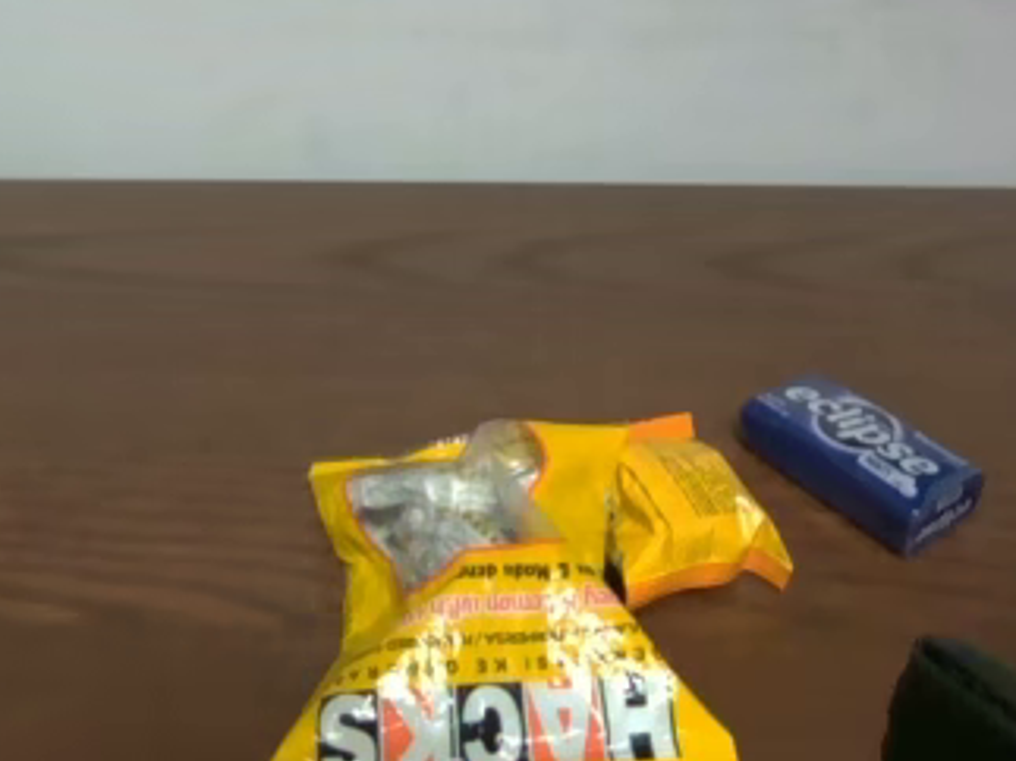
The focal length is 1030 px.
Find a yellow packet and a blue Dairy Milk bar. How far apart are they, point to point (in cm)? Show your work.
Yellow packet: at (693, 526), depth: about 31.4 cm
Blue Dairy Milk bar: at (825, 435), depth: about 35.9 cm
Difference in the image plane: about 6.4 cm
Depth difference = 35.9 - 31.4 = 4.5 cm
Distance = sqrt(difference in the image plane^2 + depth difference^2) = sqrt(6.4^2 + 4.5^2) = 7.8 cm
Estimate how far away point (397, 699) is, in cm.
24.8
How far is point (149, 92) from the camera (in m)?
0.59
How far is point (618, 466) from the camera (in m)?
0.33
